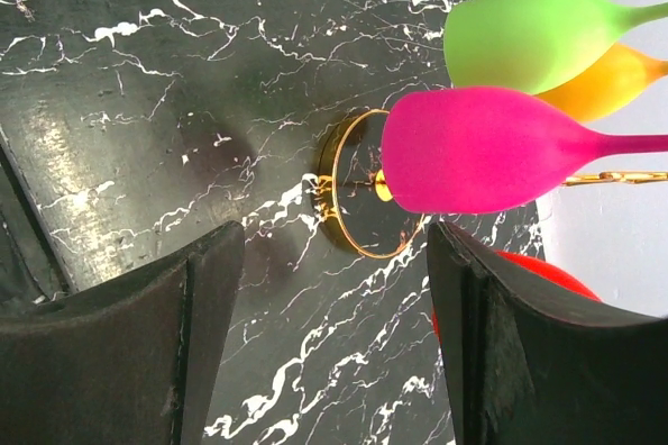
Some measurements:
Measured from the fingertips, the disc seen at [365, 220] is 296 millimeters away.
